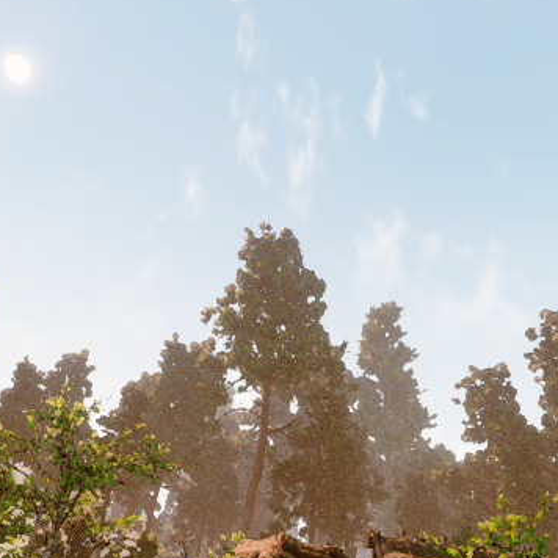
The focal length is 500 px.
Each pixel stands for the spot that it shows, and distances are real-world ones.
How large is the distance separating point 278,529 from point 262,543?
3497 cm

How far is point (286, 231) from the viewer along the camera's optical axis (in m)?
75.8

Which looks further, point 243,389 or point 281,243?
point 281,243

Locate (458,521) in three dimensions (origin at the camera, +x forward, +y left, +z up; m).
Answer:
(59.36, -20.99, -29.13)

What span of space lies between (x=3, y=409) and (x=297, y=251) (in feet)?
150

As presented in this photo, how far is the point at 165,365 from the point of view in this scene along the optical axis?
7025 centimetres

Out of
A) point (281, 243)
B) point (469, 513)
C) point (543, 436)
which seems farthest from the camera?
point (281, 243)

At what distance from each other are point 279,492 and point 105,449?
131 ft

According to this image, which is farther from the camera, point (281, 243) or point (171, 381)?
point (281, 243)

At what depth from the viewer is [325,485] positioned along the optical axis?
179ft

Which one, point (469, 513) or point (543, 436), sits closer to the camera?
point (469, 513)

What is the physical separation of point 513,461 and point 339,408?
19918mm

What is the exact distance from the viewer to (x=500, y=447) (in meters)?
59.1

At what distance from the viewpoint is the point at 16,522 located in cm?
2269

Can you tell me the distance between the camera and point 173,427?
63.9 m

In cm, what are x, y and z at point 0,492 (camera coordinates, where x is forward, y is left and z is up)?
(3005, 1890, -1453)

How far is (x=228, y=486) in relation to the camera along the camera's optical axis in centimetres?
6499

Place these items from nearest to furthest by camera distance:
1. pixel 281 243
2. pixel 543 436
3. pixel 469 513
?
pixel 469 513 < pixel 543 436 < pixel 281 243

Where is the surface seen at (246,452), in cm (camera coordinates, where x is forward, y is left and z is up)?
(7308, 508, -2661)

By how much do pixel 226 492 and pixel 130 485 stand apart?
1277 centimetres

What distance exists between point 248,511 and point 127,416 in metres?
17.7

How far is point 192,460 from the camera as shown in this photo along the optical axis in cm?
6231

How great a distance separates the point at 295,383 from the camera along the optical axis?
191 ft
